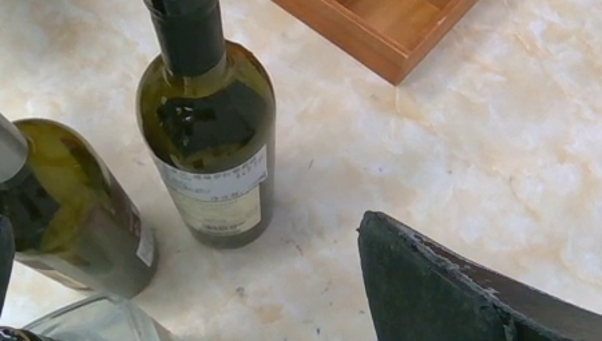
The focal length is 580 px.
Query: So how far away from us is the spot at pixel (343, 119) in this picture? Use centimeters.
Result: about 50.5 cm
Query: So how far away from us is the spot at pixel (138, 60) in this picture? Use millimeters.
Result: about 518 mm
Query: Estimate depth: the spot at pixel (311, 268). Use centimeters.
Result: about 45.9 cm
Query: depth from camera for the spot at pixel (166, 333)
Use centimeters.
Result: about 33.8 cm
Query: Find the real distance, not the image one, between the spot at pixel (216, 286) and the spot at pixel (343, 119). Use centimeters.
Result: about 17.7 cm
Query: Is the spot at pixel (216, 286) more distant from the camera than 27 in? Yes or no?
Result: no
